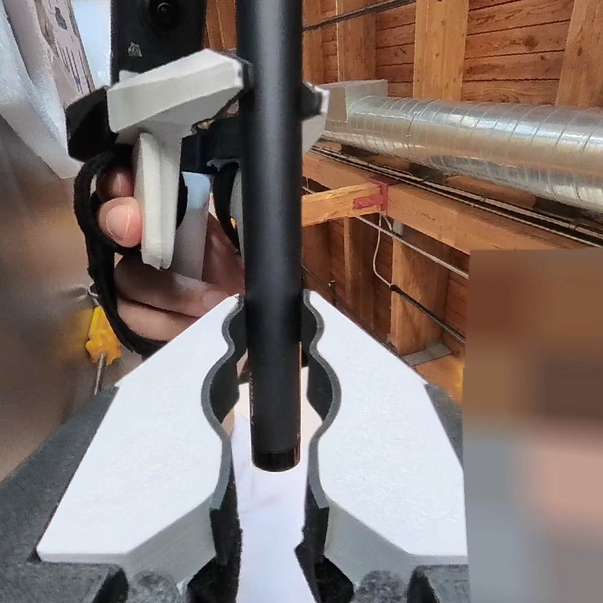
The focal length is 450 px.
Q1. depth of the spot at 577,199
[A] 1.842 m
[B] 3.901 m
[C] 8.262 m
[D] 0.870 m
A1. [A]

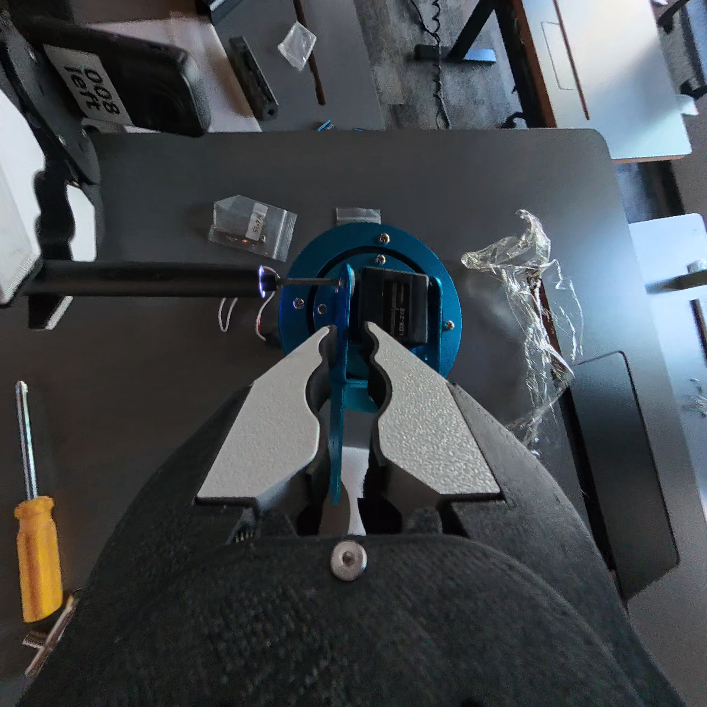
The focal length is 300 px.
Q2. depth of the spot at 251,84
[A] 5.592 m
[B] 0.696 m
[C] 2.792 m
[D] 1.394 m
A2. [B]

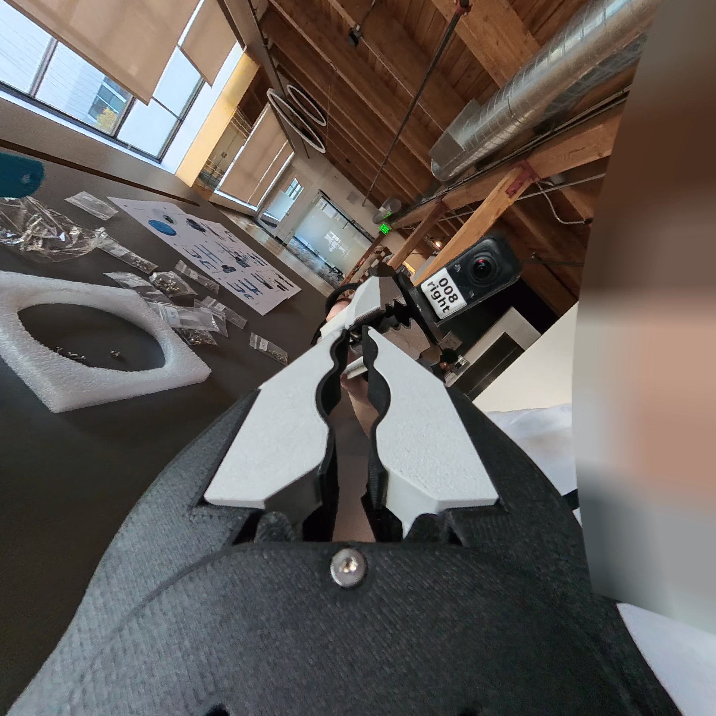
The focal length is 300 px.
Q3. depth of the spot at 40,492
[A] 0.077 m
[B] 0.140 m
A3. [B]

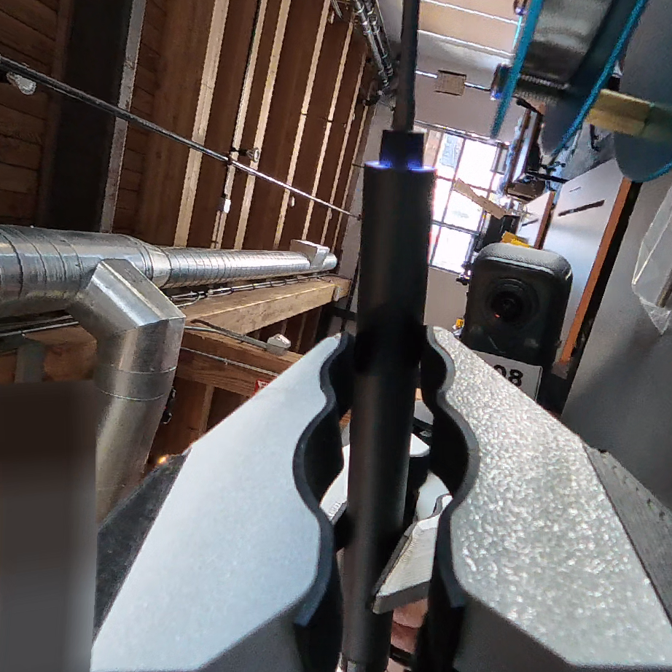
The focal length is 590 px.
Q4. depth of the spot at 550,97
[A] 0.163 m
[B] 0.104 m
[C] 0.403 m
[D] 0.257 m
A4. [B]

